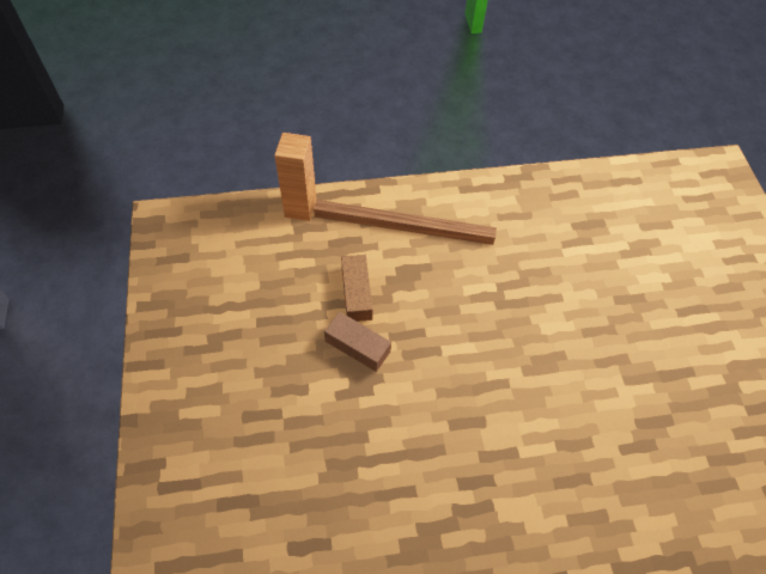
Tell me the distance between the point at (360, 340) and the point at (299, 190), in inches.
10 in
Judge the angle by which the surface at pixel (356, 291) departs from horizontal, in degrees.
0 degrees
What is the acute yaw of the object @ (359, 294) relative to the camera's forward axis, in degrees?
9 degrees
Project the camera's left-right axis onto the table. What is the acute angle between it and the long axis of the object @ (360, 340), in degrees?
32 degrees
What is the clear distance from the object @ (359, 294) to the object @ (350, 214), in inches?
3 in
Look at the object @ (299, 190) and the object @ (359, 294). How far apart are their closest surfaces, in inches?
4 in
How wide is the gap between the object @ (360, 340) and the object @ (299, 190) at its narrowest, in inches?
7 in
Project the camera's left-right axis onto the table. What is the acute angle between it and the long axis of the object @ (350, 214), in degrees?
10 degrees
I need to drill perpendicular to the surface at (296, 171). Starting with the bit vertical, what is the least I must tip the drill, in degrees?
90 degrees
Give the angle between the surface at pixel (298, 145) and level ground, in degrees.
0 degrees
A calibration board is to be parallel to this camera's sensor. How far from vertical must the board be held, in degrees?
59 degrees
